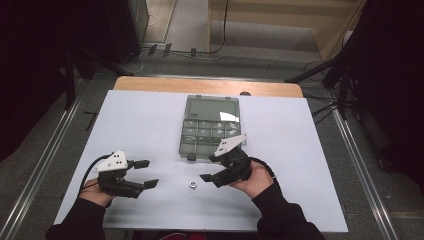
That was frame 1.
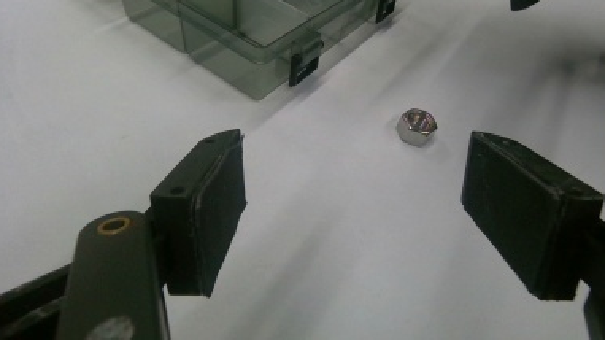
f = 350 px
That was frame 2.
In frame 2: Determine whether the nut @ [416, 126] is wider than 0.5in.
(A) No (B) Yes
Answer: B
